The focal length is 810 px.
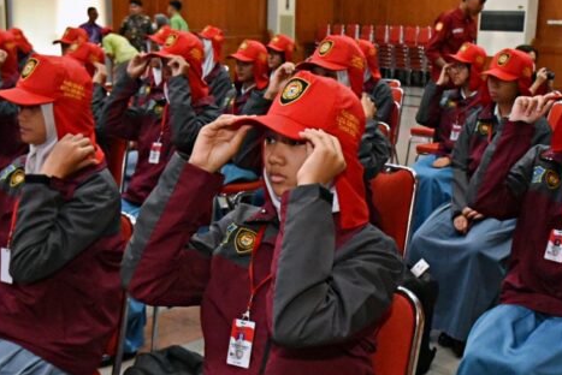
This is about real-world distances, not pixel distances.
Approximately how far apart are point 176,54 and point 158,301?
10.4ft

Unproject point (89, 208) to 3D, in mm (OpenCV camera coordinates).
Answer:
(-572, 64, 2396)

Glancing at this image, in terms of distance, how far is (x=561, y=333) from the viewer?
2610 mm

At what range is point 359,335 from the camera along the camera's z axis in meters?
1.71

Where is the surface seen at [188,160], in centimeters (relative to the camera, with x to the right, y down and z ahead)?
(-23, -7, 199)

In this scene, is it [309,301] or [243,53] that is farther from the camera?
[243,53]

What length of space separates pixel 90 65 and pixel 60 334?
14.9ft

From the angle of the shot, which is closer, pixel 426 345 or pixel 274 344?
pixel 274 344

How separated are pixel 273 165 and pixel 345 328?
41cm

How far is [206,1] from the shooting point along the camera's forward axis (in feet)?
47.5

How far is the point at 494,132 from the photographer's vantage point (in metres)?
4.54

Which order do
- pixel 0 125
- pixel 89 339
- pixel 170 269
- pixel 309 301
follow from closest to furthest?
pixel 309 301 < pixel 170 269 < pixel 89 339 < pixel 0 125

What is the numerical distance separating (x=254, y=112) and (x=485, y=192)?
218 cm

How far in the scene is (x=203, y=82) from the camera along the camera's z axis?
16.8 ft

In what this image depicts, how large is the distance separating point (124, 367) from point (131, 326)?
210mm

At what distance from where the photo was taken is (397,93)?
5.83 meters

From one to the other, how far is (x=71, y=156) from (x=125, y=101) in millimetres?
2774

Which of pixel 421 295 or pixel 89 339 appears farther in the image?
pixel 421 295

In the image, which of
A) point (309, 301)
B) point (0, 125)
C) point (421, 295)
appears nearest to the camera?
point (309, 301)

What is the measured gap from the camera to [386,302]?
169 cm

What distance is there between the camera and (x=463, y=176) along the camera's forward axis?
14.4 feet

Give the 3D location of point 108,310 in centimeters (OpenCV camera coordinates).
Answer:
(-54, 38, 248)

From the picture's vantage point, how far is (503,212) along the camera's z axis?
9.92 ft
